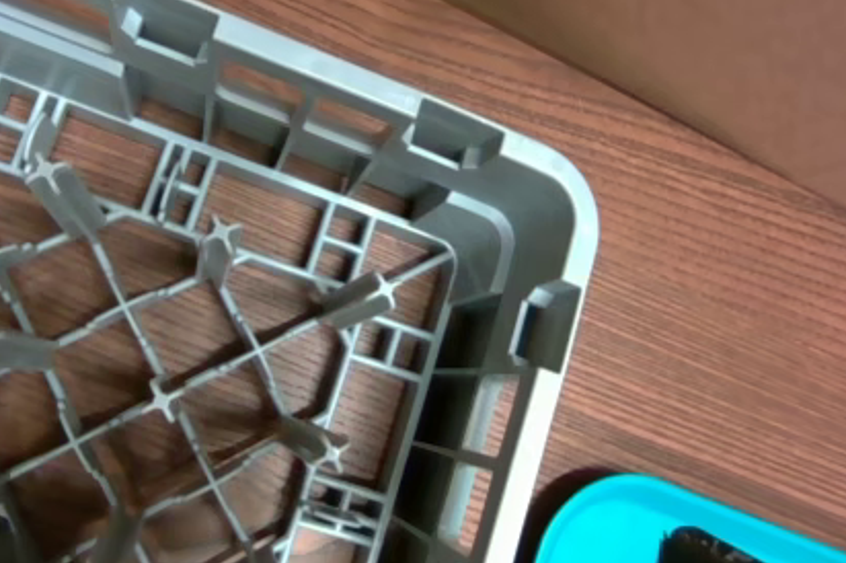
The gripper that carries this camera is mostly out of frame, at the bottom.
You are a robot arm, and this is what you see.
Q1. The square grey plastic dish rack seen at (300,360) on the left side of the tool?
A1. yes

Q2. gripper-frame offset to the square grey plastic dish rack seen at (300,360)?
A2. left 1.7cm, down 7.1cm, forward 18.0cm

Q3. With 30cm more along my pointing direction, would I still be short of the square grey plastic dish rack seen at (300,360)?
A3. no

